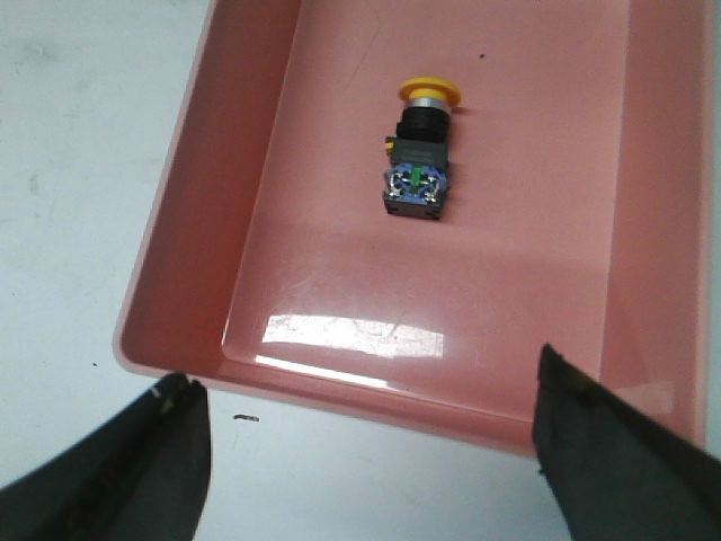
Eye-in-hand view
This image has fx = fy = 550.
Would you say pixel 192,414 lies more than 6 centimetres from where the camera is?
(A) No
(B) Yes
B

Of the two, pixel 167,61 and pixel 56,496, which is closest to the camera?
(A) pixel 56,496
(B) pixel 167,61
A

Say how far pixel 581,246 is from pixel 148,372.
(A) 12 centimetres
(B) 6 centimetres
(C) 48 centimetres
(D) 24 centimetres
D

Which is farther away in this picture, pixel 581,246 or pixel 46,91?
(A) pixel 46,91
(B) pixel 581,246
A

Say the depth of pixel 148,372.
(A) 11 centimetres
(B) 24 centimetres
B

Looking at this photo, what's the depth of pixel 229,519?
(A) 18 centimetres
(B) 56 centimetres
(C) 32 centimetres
C

